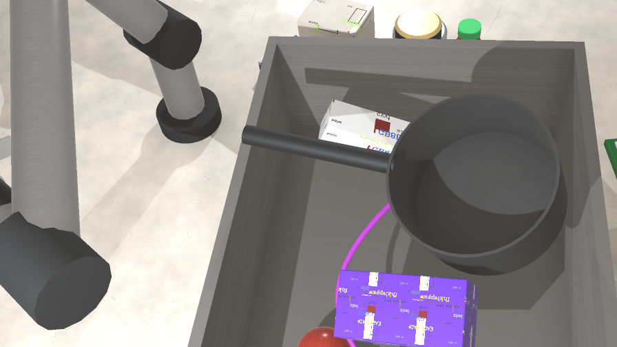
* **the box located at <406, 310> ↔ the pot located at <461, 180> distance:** 17.9 centimetres
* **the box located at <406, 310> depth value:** 71.6 centimetres
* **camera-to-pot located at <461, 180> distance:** 81.9 centimetres
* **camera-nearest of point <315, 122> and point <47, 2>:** Point <47, 2>
